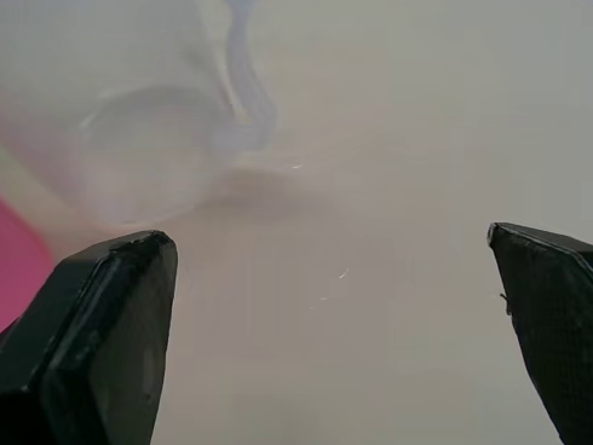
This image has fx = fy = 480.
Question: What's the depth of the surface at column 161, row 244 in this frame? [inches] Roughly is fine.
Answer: 3

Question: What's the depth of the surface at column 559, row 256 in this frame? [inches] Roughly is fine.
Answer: 3

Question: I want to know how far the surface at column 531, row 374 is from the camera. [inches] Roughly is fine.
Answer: 3

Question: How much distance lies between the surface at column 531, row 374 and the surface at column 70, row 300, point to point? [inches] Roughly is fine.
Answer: 3

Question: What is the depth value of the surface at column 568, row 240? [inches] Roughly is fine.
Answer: 3

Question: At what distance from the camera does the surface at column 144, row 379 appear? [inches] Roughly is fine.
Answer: 3

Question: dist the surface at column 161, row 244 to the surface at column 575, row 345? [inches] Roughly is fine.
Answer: 3

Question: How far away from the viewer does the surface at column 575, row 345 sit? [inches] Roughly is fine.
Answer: 3

